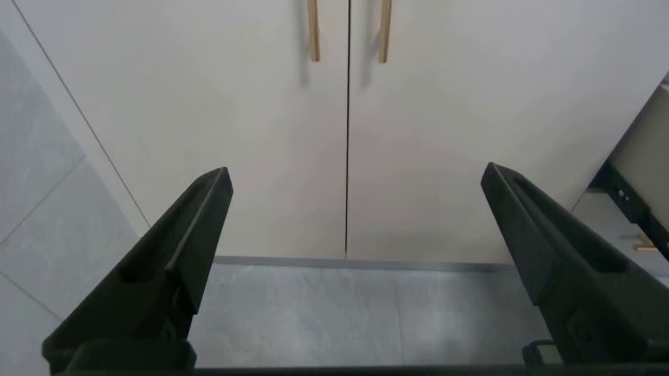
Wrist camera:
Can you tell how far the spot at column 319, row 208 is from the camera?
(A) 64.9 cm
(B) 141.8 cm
(A) 64.9 cm
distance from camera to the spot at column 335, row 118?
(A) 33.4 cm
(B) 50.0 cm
(B) 50.0 cm
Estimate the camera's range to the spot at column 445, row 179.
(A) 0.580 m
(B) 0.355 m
(A) 0.580 m
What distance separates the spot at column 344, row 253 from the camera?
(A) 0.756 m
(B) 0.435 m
(A) 0.756 m
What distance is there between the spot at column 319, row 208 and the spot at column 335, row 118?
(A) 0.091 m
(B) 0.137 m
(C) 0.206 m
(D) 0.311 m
(C) 0.206 m
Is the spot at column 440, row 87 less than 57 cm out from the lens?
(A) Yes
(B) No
(A) Yes
